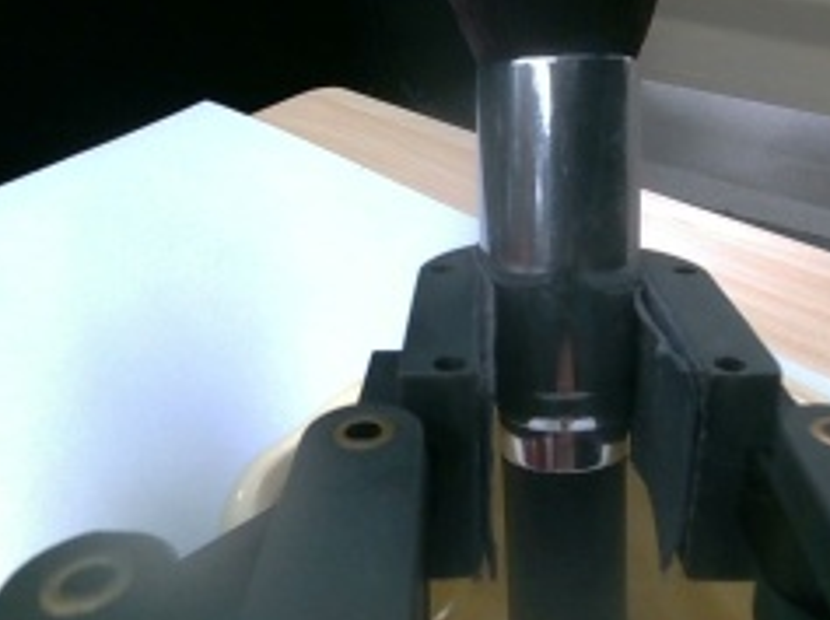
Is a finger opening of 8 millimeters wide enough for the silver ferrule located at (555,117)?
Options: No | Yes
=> No
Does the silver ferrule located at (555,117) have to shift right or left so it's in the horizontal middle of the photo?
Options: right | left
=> left
